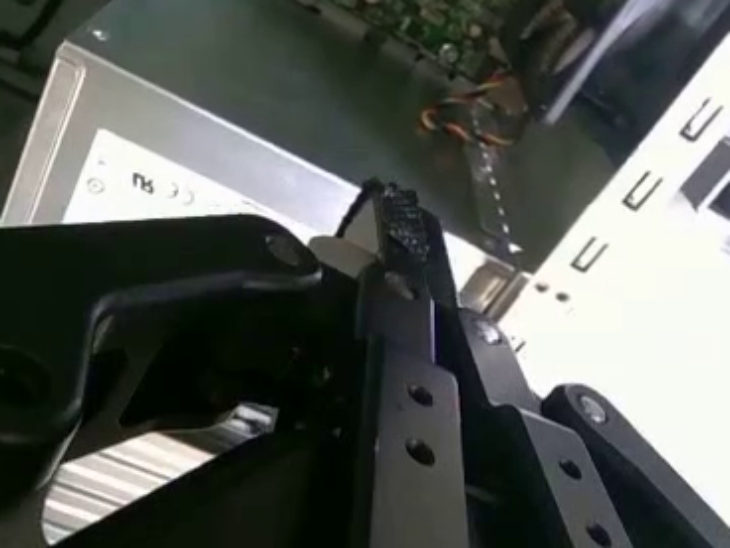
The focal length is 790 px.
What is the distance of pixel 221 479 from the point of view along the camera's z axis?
0.08 meters

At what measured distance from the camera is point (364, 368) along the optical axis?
9.3cm

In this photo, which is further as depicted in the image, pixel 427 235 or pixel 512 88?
pixel 512 88

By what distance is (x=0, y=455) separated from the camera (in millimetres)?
65

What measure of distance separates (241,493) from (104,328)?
0.02 meters

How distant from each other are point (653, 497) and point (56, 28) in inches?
13.11

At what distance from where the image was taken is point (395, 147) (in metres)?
0.26

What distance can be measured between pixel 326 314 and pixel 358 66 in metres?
0.22

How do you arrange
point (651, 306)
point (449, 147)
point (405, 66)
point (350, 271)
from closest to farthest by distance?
1. point (350, 271)
2. point (449, 147)
3. point (405, 66)
4. point (651, 306)

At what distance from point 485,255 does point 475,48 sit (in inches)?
5.78

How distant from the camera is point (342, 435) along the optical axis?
88 mm

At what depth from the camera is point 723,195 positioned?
36.5 centimetres

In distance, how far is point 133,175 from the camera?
21.8 cm

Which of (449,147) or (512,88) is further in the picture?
(512,88)

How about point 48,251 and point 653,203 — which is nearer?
point 48,251

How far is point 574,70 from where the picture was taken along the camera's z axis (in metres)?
0.20

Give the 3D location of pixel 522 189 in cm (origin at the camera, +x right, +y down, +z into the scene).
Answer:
(5.2, -2.8, 25.8)

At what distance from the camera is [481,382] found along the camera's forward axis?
0.353 feet

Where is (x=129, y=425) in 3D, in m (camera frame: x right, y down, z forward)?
(-0.028, 0.018, 0.095)

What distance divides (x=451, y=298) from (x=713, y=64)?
0.334ft

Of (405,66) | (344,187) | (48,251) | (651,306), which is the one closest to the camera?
(48,251)

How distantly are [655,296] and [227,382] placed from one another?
14.35 inches

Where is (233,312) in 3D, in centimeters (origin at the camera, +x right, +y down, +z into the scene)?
(-1.7, 0.5, 10.0)
